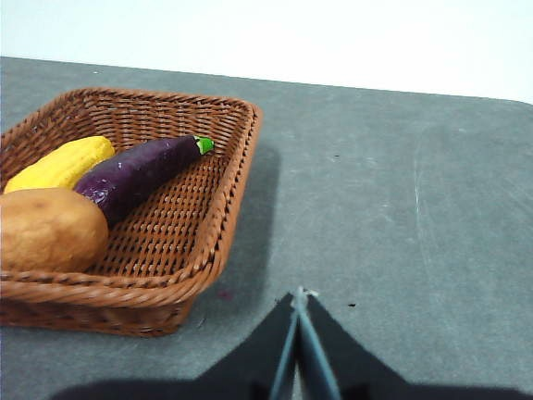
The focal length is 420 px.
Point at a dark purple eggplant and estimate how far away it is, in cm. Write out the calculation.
Position in the image: (140, 169)
Edges: (130, 148), (160, 187)
Size in pixels = sqrt((160 - 130)^2 + (187 - 148)^2) = 49 px
Actual size ≈ 3.9 cm
Distance = focal length * actual size / size in pixels = 420 * 3.9 / 49 = 33.4 cm
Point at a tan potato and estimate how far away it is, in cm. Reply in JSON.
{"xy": [49, 230], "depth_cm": 24.0}
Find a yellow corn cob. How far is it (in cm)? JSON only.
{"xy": [62, 162], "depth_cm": 31.9}
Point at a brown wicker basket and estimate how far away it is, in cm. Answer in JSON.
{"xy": [147, 241], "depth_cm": 31.5}
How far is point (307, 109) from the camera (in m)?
0.630
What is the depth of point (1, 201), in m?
0.244
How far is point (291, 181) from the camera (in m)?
0.440
